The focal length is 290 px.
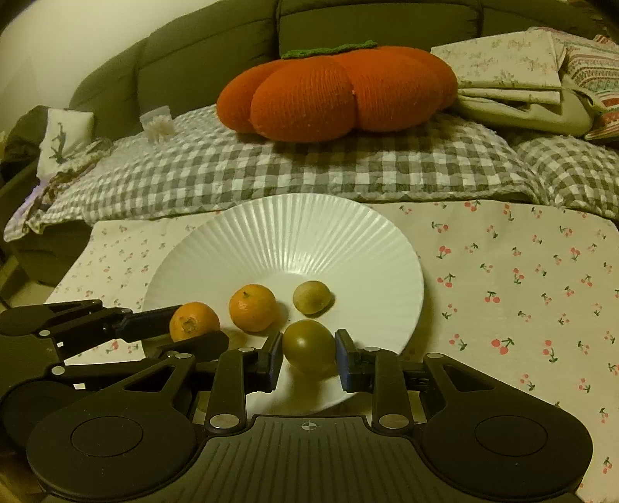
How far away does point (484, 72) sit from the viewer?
1.142 feet

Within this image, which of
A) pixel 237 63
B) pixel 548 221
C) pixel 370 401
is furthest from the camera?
pixel 237 63

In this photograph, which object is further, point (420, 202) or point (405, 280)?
point (420, 202)

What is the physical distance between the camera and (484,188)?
0.860 feet

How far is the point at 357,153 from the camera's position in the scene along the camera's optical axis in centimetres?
32.2

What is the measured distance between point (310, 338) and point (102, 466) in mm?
103

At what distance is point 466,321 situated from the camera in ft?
0.627

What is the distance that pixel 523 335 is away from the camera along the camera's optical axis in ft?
0.553

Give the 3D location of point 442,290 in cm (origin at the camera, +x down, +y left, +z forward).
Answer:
(1.9, -10.7, 21.8)

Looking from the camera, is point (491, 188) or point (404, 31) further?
point (404, 31)

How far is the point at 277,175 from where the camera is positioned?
13.07 inches

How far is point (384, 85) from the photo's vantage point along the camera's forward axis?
263 millimetres

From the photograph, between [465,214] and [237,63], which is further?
[237,63]

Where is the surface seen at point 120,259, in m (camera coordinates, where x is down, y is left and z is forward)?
(-0.011, 0.266, 0.340)

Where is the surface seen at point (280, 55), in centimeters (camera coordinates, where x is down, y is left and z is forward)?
(-63.8, 9.2, 69.1)

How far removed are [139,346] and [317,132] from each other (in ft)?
0.949

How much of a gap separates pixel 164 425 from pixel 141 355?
215mm

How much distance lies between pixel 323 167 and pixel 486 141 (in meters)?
0.230

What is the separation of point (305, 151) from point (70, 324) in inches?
12.26

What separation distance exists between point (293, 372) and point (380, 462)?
0.424 ft

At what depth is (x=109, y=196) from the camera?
41.0cm

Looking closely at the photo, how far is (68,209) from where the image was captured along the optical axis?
1.543 feet

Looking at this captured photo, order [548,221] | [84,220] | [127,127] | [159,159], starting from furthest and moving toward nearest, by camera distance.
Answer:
[127,127]
[84,220]
[159,159]
[548,221]
